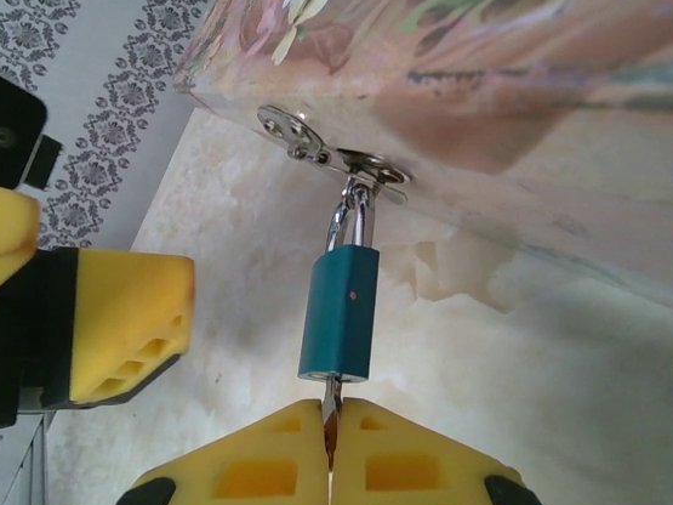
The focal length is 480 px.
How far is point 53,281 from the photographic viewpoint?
0.181m

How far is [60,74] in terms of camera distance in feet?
1.907

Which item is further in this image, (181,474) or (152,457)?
(152,457)

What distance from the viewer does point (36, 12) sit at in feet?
1.846

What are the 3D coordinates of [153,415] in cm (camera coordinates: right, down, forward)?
(-11.7, 10.4, 30.1)

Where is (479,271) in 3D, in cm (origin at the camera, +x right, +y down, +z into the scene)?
(4.2, 0.5, 14.2)

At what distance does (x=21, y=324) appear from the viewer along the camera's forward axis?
17.3 centimetres

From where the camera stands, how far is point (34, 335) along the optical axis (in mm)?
176

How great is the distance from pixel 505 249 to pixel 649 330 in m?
0.044

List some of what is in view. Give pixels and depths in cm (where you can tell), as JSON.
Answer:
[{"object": "teal-blue padlock", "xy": [340, 313], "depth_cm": 8.6}, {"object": "hasp", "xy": [351, 169]}, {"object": "pink tin", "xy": [480, 58], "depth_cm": 4.4}, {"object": "thin grey key", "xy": [328, 408], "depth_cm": 8.6}]

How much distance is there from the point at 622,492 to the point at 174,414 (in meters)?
0.241

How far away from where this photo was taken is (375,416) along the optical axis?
0.083 m

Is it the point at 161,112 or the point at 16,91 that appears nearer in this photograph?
the point at 16,91

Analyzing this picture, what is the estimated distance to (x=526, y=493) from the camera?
61 mm

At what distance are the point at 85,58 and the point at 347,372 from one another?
663mm

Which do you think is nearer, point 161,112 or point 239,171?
point 239,171

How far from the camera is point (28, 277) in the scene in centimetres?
17.7

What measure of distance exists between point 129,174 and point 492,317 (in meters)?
0.610
